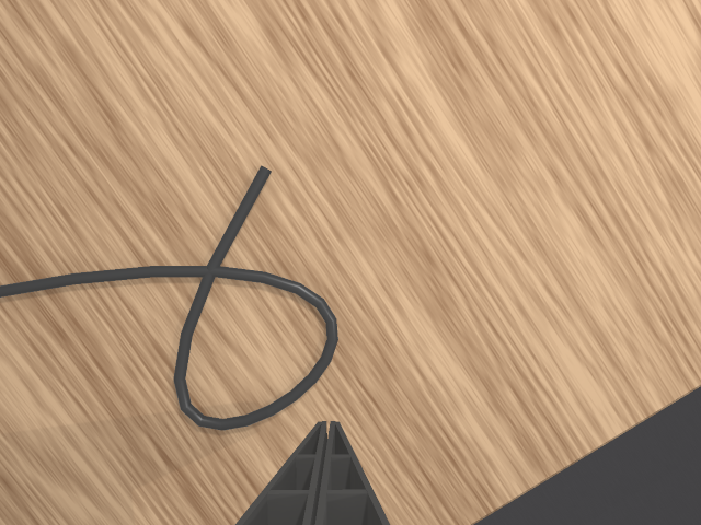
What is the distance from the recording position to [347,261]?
19.9cm

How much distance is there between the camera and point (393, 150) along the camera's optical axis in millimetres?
193

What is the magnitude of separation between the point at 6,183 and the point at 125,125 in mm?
50

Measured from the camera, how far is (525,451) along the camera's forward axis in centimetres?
20.4

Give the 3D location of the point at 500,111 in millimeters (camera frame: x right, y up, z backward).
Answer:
(54, 55, -190)

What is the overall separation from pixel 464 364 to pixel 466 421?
0.074ft

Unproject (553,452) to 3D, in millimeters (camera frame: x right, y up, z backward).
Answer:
(79, -74, -204)

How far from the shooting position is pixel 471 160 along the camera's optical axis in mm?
193

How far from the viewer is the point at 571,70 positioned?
18.7cm

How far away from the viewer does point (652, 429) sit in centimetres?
98.1

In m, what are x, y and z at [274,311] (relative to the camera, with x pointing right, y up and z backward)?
(-0.029, -0.018, -0.203)

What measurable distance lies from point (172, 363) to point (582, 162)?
0.171 m

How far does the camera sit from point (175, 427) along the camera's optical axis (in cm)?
21.0

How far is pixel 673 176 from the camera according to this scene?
0.190 m

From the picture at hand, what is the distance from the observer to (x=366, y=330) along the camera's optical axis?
0.202 metres
